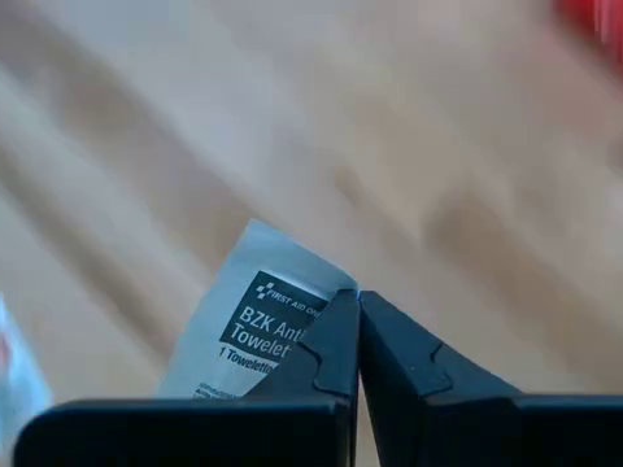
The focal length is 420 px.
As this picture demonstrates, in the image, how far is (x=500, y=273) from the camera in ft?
0.707

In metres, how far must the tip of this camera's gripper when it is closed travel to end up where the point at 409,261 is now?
0.111

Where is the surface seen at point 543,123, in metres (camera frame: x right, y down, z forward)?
(0.123, -0.058, 0.219)

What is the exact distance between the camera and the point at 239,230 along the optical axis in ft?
0.697

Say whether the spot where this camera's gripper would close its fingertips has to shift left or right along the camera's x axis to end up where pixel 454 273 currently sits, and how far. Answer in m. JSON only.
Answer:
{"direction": "right", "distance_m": 0.061}

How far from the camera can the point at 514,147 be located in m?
0.220

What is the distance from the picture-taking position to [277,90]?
0.223m

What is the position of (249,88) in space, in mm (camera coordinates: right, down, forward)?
(-33, -77, 224)

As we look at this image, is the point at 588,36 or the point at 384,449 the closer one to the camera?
the point at 384,449

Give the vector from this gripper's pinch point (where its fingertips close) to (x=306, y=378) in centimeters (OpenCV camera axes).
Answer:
(-1.3, 0.3, -4.6)

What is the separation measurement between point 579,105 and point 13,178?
0.301 meters

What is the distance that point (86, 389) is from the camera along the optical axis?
0.205 m

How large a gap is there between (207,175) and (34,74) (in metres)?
0.115

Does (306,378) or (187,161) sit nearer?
(306,378)

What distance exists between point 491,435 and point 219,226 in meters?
0.187

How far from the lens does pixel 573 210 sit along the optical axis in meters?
0.218

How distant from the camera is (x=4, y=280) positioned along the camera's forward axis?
0.215m

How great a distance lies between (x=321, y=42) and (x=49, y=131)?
15.3cm

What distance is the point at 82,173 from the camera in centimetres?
22.2

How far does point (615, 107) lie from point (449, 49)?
0.091 metres

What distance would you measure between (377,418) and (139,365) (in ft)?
0.515

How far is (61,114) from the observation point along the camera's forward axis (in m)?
0.227

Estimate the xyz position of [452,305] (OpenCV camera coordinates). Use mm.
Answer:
(72, 37, 213)

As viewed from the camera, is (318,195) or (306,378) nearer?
(306,378)

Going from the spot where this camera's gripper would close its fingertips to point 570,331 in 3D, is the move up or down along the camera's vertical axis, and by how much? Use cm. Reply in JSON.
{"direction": "down", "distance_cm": 3.1}

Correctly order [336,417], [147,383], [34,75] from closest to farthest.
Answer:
[336,417] → [147,383] → [34,75]

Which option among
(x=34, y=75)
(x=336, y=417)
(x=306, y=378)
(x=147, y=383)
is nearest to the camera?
(x=336, y=417)
